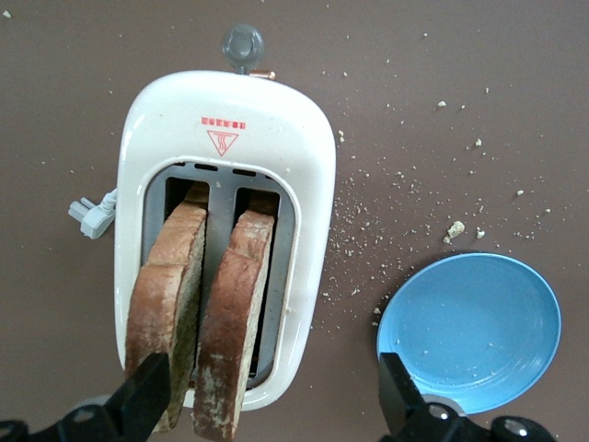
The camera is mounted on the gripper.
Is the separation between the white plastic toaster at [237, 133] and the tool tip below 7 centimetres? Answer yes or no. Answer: no
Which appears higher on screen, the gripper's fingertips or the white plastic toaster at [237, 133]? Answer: the white plastic toaster at [237, 133]
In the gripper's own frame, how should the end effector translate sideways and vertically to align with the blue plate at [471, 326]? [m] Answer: right: 0.206 metres and down: 0.072 metres
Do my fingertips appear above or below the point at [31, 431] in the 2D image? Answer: above
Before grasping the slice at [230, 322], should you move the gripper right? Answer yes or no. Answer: no
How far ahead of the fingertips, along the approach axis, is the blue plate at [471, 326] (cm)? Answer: approx. 22.9 centimetres
